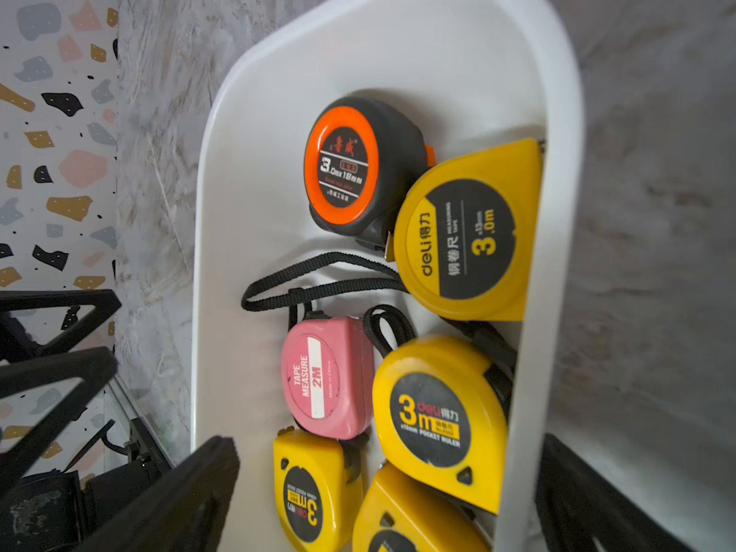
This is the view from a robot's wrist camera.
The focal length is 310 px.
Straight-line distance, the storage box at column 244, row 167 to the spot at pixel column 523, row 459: 169mm.
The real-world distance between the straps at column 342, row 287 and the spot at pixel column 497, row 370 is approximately 81mm.
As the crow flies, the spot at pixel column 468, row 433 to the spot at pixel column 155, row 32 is 512mm.
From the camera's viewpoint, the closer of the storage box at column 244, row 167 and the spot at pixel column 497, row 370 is the spot at pixel column 497, row 370.
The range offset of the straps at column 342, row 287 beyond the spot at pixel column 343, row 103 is 31mm.
